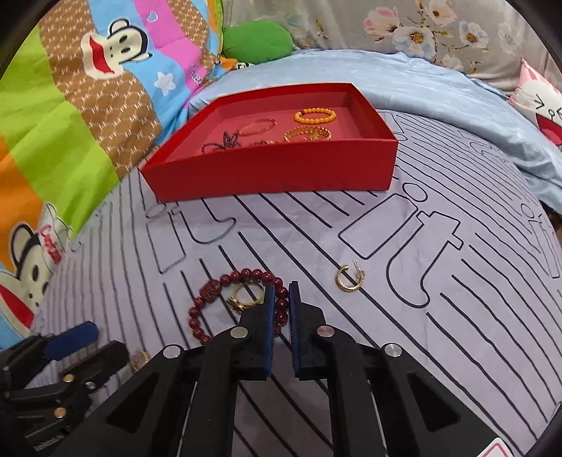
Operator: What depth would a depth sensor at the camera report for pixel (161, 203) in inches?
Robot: 8.6 inches
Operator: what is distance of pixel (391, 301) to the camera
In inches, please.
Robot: 4.6 inches
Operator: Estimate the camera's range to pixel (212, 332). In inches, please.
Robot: 4.9 inches
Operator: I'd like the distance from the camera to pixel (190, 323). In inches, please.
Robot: 5.0 inches
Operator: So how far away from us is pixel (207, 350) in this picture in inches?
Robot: 2.6 inches
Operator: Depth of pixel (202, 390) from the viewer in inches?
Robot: 1.9 inches
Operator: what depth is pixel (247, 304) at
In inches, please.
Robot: 5.2 inches
